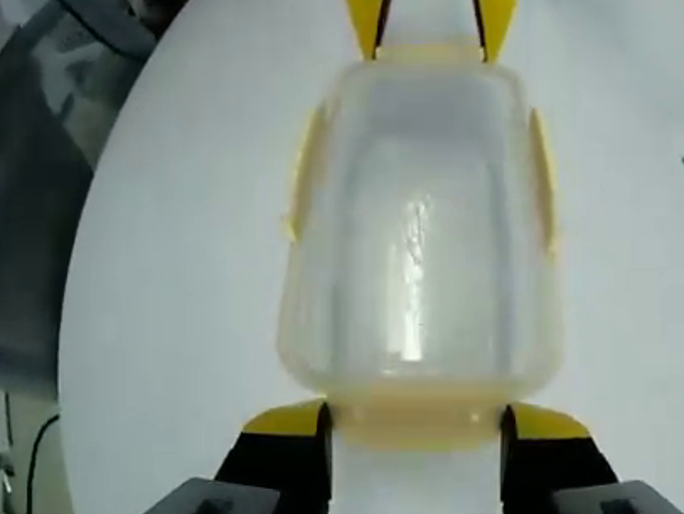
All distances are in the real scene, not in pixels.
From the spot at pixel 630,49 to the spot at pixel 196,208 it is 477 mm.
Going straight from the spot at pixel 528,364 to the spot at pixel 231,211 covers 219 mm.
The camera is separated from the spot at pixel 201,319 by 226 mm.
Along the camera's viewing axis, the spot at pixel 630,49 is 255 mm out.
The distance from the spot at pixel 679,115 to the spot at pixel 352,133 is 337 mm.
